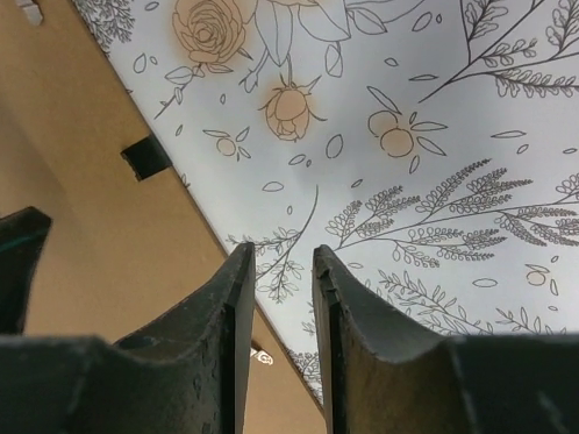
**Question:** I wonder if the point at <343, 349> is further away from the camera than the point at <477, 165>.
**Answer:** no

**Question:** I want the one farther from the camera, the point at <284, 62> or the point at <197, 277>. Tell me briefly.
**Answer:** Probably the point at <197, 277>.

**Question:** What is the distance between the camera and the point at <149, 30> in mm? Tell me briefly.
**Answer:** It's roughly 159 millimetres from the lens.

**Question:** Estimate the camera's range to the point at <194, 7>. Use mm. Tell me briefly.
**Answer:** 149 millimetres, roughly.

